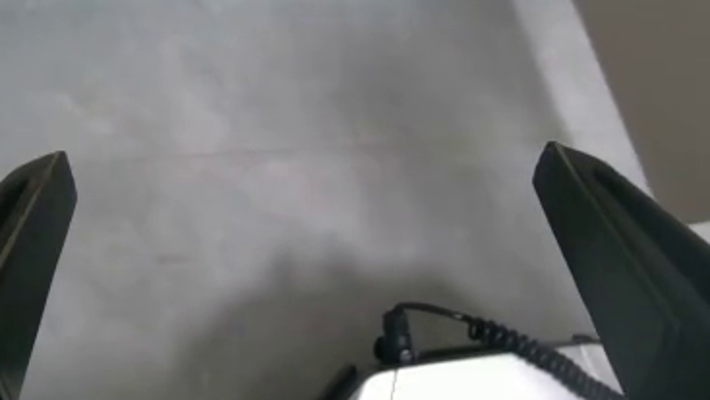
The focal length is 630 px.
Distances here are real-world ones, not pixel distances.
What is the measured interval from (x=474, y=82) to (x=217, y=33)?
0.36 m

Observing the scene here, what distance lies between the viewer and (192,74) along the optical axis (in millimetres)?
800

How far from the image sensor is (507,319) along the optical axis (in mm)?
844

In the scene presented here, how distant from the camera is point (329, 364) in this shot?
30.46 inches

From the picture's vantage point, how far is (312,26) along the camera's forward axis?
2.807ft

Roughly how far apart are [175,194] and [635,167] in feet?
2.06

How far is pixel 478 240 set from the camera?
0.86 meters

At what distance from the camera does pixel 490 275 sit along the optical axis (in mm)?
852

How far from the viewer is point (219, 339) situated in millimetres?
746

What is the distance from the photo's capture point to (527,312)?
2.809 ft

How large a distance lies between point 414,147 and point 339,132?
10.4 centimetres

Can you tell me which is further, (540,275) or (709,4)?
(540,275)

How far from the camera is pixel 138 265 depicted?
28.99 inches

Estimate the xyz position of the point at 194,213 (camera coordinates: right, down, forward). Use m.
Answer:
(-0.202, 0.017, 0.766)

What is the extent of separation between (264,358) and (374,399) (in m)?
0.25

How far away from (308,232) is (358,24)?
0.30 meters

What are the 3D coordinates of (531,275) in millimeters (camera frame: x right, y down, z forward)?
(226, 99, 867)

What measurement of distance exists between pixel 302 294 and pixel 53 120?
38.2 centimetres

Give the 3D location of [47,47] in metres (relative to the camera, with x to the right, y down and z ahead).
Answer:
(-0.394, -0.197, 0.753)
